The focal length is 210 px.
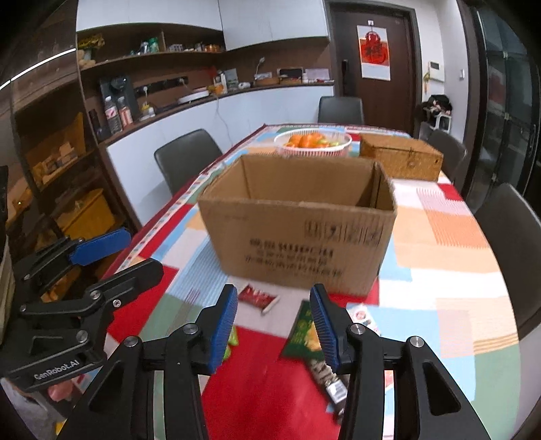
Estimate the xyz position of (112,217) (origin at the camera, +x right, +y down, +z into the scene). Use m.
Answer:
(-0.931, -0.091, 0.937)

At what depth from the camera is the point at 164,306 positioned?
0.30 meters

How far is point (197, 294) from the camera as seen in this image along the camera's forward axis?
31.6 cm

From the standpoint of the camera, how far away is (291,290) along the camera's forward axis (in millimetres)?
302

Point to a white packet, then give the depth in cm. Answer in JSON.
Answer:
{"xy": [363, 315], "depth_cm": 24.3}

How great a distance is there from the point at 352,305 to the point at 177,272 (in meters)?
0.30

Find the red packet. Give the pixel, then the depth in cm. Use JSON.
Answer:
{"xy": [257, 298], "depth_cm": 28.2}

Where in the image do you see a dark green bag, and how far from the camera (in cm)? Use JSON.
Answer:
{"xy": [303, 333], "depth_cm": 22.6}

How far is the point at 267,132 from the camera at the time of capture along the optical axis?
1.03m

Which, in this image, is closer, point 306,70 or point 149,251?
point 149,251

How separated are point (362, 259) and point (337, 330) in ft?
0.52

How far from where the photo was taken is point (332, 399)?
0.17 metres

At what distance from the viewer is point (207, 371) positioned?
0.06 metres

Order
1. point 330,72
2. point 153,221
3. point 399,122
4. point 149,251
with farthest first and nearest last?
point 399,122 > point 330,72 > point 153,221 > point 149,251

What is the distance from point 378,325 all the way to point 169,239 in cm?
43.8

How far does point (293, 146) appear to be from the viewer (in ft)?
1.91

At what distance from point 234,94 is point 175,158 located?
1.20 meters

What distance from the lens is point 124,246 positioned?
0.14 meters

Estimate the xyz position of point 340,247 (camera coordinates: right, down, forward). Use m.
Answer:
(0.073, 0.016, 0.218)

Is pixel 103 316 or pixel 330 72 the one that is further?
pixel 330 72

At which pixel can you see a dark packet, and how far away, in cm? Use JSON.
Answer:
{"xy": [325, 376], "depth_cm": 18.8}
